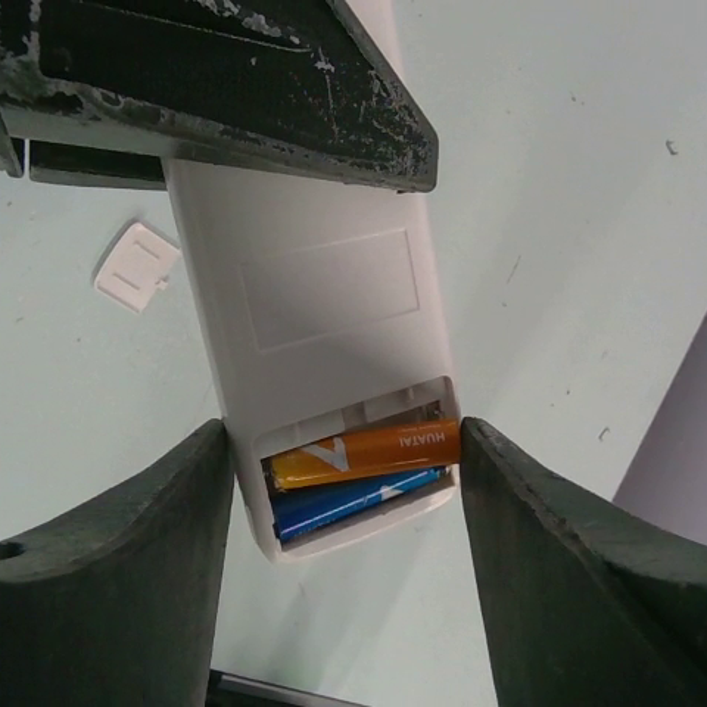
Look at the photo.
Operator: how far left-right is the blue battery seen at (x=314, y=507) relative to the hand
Robot: left: 0.7 cm
Operator: Tell me how far the end effector's fingertips are from the orange battery seen at (x=358, y=455).
Robot: 1.2 cm
